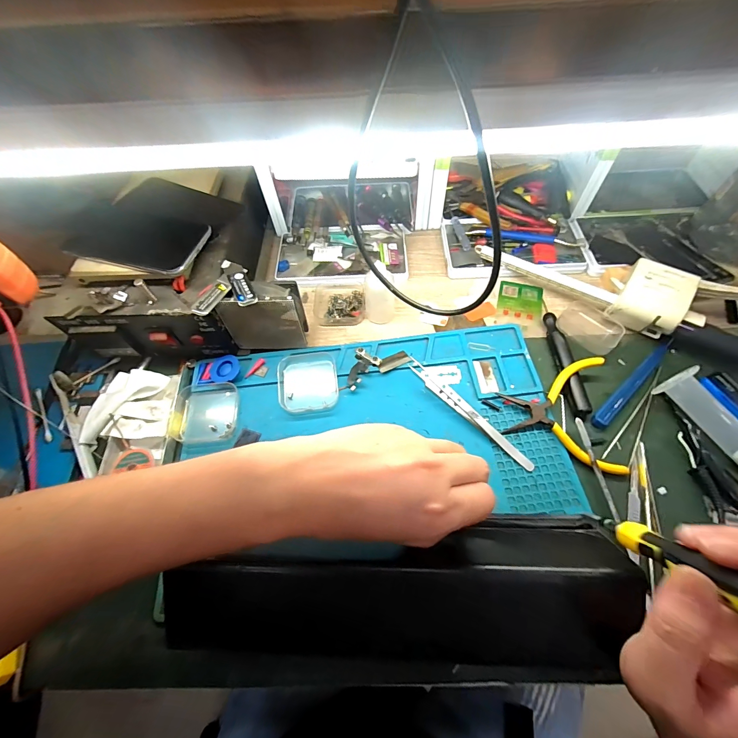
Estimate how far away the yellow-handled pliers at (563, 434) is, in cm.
33.4
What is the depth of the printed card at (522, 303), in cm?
42.4
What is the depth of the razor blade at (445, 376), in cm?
37.1
